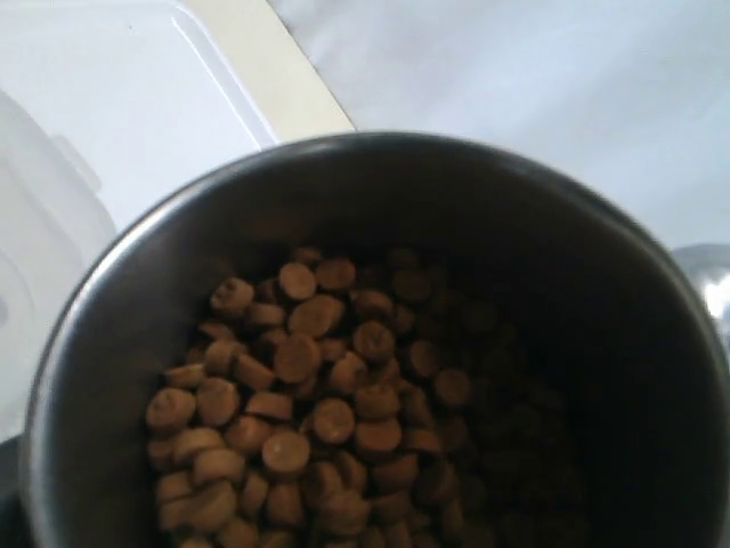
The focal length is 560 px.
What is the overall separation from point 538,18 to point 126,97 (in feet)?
1.115

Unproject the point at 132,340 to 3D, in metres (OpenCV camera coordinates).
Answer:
(-0.035, 0.014, 0.087)

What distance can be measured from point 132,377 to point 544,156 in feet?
1.675

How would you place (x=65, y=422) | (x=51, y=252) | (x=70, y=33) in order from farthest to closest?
(x=70, y=33), (x=51, y=252), (x=65, y=422)

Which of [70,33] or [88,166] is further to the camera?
[70,33]

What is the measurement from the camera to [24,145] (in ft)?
1.011

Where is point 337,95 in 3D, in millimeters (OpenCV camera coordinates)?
(-29, -166, 595)

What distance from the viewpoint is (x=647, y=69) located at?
47.2 centimetres

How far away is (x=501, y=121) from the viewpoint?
1.770 ft

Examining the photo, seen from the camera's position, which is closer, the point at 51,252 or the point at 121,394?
the point at 121,394

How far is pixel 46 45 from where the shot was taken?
13.71 inches

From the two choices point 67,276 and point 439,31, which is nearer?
point 67,276

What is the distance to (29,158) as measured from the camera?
12.10 inches

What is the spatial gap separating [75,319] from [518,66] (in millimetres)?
501

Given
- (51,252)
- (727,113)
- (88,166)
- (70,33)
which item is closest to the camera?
(51,252)

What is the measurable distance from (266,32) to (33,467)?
0.545 m

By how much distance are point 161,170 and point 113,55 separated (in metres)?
0.089

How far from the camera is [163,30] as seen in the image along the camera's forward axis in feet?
1.438

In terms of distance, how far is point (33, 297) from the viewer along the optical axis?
0.279m

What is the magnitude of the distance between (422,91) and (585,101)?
5.93 inches

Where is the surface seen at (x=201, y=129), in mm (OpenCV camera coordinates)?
(-122, -92, 422)

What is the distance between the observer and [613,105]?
495mm

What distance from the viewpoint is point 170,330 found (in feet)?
0.312
